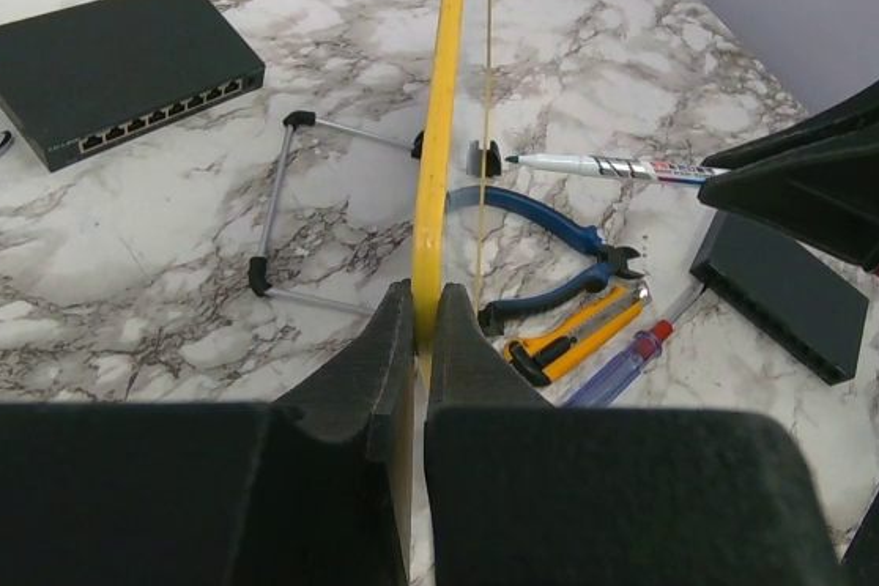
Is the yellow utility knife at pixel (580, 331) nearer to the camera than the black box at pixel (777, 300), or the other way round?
yellow utility knife
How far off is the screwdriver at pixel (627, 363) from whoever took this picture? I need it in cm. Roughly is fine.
45
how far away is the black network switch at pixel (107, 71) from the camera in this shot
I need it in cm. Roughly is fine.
41
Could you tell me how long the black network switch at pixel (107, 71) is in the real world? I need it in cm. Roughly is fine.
16
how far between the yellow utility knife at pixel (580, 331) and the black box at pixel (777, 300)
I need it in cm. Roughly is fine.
20
